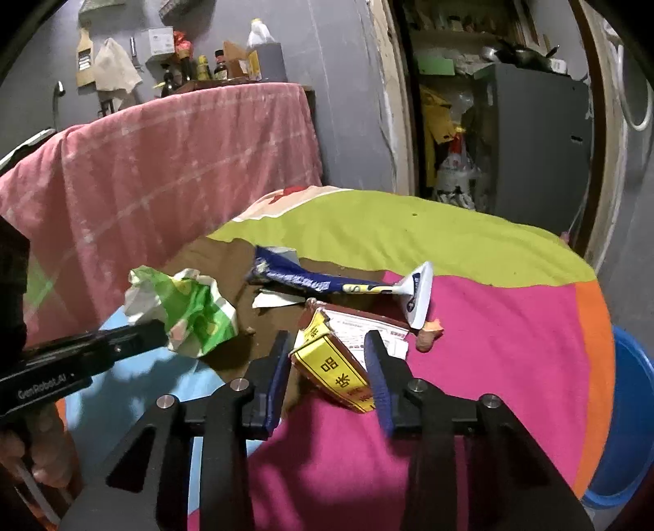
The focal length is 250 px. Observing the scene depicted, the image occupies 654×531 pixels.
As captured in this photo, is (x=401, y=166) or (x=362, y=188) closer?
(x=401, y=166)

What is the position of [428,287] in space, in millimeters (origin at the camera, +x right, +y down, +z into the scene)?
(66, 9, 149)

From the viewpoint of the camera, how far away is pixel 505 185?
2.572 feet

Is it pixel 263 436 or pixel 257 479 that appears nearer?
pixel 263 436

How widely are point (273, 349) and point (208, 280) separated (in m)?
0.09

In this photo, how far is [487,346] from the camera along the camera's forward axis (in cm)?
12.6

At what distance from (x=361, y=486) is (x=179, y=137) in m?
0.44

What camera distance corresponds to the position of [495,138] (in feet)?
2.43

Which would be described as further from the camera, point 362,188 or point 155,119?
point 362,188

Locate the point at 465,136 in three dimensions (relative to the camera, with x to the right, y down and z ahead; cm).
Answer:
(86.7, -83.5, 120.1)

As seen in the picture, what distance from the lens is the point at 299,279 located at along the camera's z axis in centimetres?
17.4

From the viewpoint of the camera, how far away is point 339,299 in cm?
17.9

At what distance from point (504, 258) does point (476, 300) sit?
0.191ft

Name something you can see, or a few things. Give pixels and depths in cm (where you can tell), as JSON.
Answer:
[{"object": "long blue wrapper", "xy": [311, 280], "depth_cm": 17.2}, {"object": "small orange scrap", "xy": [429, 333], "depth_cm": 14.0}, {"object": "blue tub", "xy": [626, 429]}, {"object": "pink cloth", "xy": [172, 163], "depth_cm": 30.0}]

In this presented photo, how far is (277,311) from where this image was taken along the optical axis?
191mm

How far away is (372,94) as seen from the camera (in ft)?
1.78

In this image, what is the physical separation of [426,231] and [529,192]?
37.04 inches

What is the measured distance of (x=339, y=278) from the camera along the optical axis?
0.568 feet
